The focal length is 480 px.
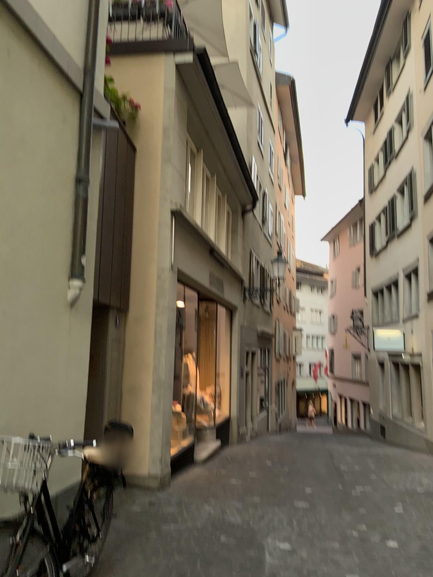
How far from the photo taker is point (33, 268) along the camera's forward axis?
10.8 ft

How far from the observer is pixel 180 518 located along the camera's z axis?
4.80 metres

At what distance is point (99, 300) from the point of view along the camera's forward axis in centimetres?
426

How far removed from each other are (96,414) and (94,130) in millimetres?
2462

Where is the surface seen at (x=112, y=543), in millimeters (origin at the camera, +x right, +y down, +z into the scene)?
(-904, 2214, 4168)

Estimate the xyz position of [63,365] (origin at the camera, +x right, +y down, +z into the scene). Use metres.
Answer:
(-1.19, 0.60, 3.72)

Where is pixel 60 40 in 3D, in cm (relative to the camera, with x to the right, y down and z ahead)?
(-121, -190, 372)

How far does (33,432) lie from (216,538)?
7.03 feet

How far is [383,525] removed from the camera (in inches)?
191

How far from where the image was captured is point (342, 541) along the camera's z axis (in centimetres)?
451

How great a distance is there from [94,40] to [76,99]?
561 mm

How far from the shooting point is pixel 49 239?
11.6 feet

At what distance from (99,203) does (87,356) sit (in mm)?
1330

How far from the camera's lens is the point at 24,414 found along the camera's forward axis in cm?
317

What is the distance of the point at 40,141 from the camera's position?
3.41 meters

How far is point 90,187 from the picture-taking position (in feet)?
13.4
